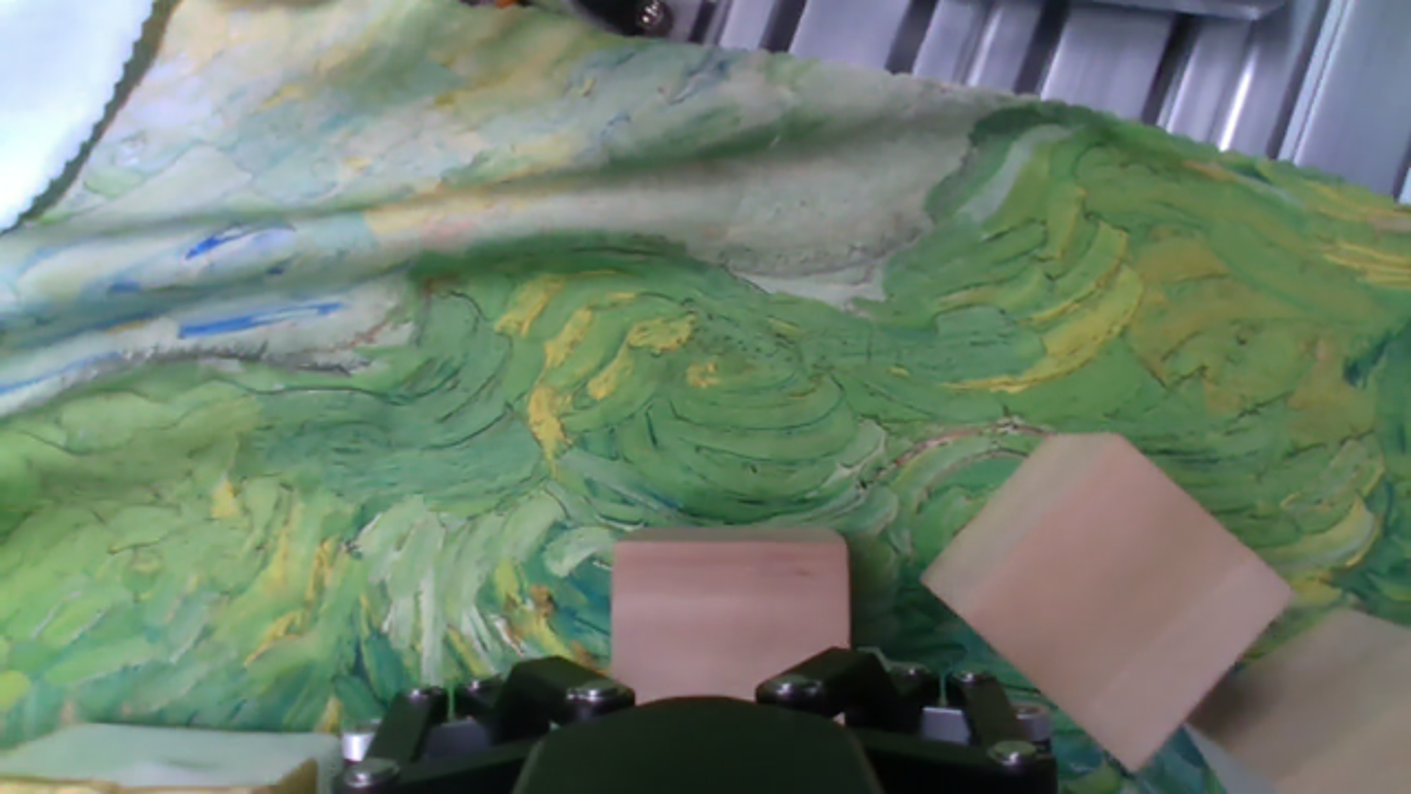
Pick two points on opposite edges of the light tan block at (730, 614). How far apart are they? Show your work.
Real size ≈ 6.0 cm
Opposite edges: (611, 614), (849, 614)
Size in the image = 849 − 611 = 238 px
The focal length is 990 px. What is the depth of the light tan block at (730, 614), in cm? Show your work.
Distance from the camera = focal length × real size / size in the image = 990 × 6.0 / 238 = 25.0 cm
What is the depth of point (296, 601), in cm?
31.5
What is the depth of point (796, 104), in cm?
31.4
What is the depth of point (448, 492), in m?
0.32
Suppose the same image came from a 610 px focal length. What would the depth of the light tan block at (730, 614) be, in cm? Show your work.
Distance from the camera = focal length × real size / size in the image = 610 × 6.0 / 238 = 15.4 cm
